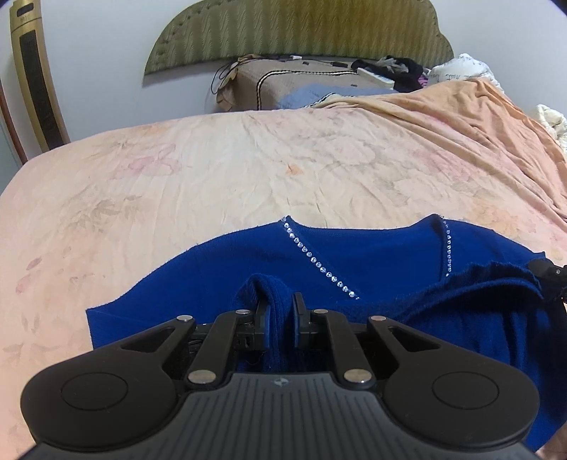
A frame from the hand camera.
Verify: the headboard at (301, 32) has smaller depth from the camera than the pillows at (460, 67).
no
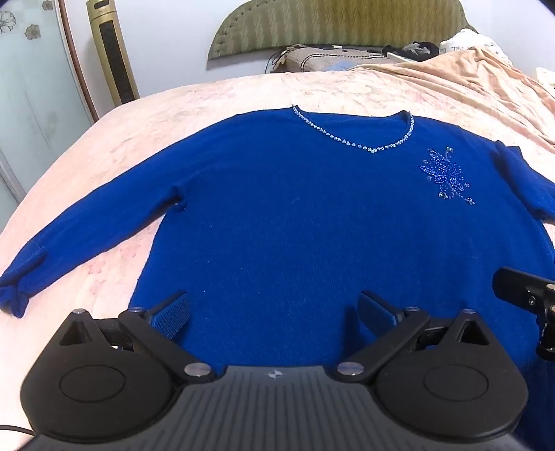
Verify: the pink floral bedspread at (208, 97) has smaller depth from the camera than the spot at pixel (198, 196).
no
